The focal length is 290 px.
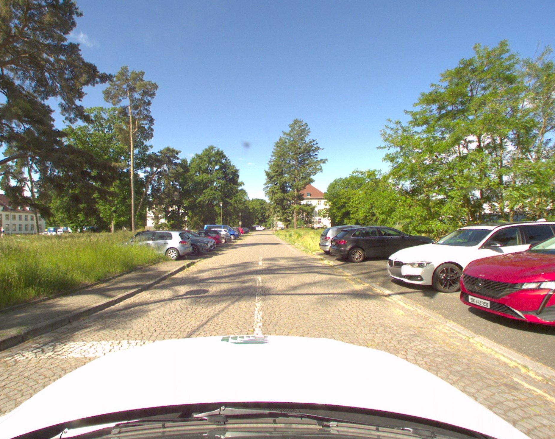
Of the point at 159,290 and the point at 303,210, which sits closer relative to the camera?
the point at 159,290

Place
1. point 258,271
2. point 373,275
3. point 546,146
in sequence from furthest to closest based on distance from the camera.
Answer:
point 546,146, point 258,271, point 373,275

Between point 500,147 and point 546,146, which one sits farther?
point 546,146

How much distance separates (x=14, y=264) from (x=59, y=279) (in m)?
0.96

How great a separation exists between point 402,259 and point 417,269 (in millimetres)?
507

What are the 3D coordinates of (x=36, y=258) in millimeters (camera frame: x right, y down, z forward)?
(-5727, 910, 6144)

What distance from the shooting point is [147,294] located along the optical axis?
6.80m

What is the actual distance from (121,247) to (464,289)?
9.97 metres

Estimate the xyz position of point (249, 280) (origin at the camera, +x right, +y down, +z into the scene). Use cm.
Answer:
(-86, 175, 833)

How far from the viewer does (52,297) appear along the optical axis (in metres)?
5.73

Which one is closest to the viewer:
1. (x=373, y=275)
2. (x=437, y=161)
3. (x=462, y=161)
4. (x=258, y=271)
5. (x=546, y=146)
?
(x=373, y=275)

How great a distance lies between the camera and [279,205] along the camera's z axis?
8046 cm

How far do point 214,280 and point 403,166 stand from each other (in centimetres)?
1260

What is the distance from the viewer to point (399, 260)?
7.46 meters

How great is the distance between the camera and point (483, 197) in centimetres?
1992

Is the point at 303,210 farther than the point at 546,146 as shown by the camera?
Yes

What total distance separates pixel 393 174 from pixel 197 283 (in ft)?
44.1

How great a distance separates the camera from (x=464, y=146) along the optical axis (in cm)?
1752

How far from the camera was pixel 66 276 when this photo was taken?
6396mm

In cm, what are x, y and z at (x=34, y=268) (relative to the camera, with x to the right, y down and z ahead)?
(-557, 110, 592)

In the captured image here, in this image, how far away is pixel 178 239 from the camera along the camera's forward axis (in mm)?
13843

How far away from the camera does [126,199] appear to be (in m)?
59.5

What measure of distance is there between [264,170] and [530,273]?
253 ft
